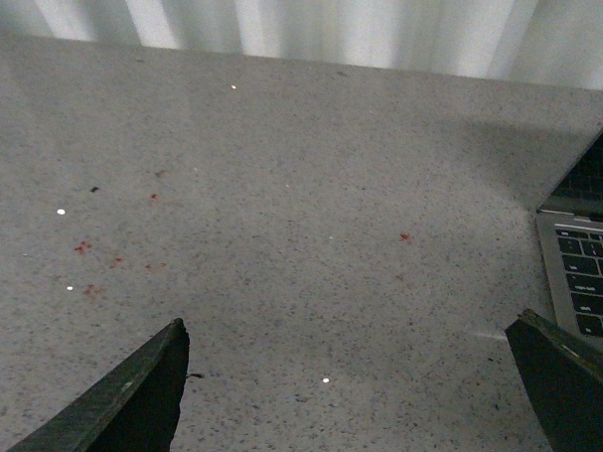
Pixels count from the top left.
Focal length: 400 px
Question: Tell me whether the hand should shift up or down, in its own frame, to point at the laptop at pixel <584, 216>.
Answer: down

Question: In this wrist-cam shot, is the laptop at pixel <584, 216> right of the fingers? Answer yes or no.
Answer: Yes.

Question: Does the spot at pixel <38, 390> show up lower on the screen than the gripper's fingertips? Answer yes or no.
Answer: Yes.

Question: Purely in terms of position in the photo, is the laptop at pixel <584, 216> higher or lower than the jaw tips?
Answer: Higher.

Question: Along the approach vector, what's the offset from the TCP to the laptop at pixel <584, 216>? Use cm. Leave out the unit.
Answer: 25.4

